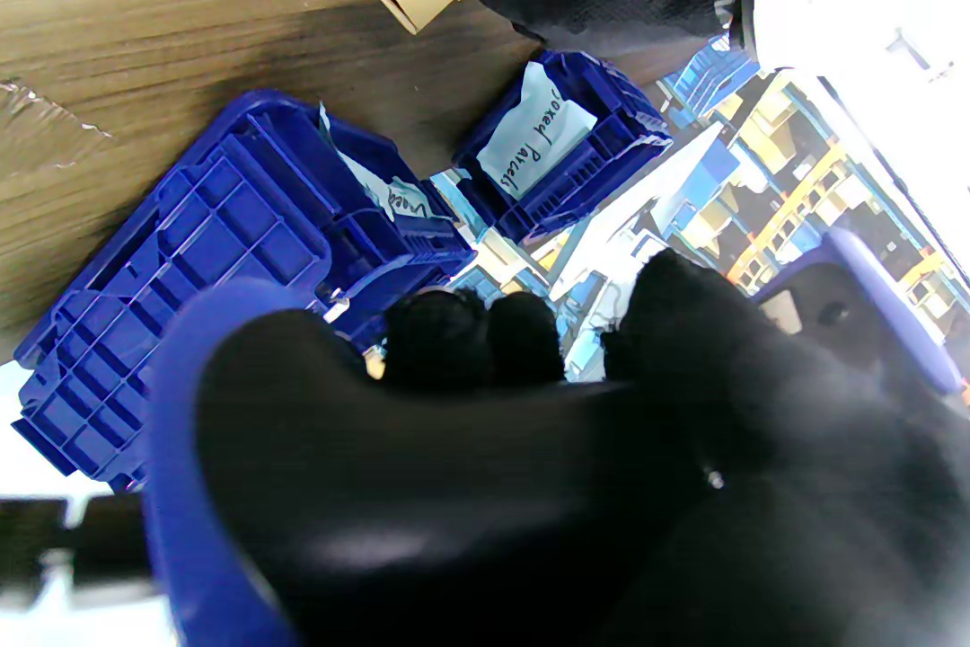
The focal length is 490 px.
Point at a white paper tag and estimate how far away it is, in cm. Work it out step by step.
Location: (547, 124)
Edge pixels: (486, 173), (560, 96)
Size in pixels = sqrt((560 - 486)**2 + (173 - 96)**2) = 107 px
Real size ~ 12.2 cm
Distance = focal length * real size / size in pixels = 490 * 12.2 / 107 = 55.9 cm
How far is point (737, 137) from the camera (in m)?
1.073
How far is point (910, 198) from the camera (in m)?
1.088
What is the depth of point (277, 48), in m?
0.298
